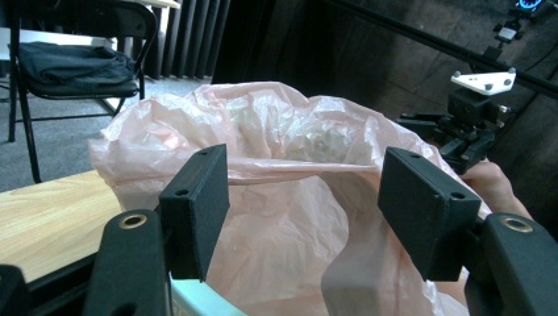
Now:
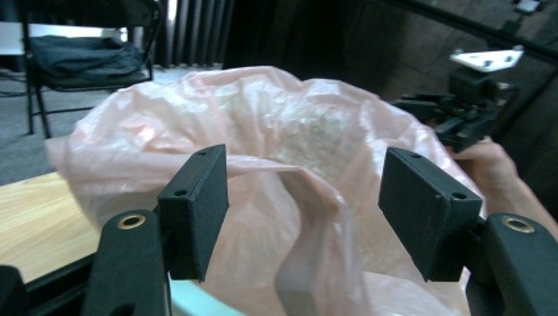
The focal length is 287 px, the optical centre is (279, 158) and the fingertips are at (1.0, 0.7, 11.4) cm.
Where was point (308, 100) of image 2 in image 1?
[315, 116]
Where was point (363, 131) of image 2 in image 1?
[368, 147]
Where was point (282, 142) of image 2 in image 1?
[288, 157]
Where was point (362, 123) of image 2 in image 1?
[366, 139]
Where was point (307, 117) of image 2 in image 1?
[312, 133]
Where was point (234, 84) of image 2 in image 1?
[244, 98]
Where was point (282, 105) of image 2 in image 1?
[289, 121]
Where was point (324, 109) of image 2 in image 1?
[329, 125]
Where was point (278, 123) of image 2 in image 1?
[285, 137]
